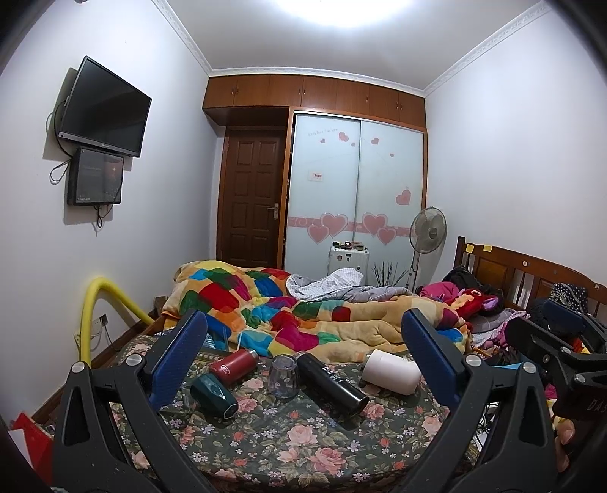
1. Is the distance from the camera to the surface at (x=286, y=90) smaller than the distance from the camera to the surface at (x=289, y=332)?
No
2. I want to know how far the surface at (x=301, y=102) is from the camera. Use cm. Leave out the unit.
216
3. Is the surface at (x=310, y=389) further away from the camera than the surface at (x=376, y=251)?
No
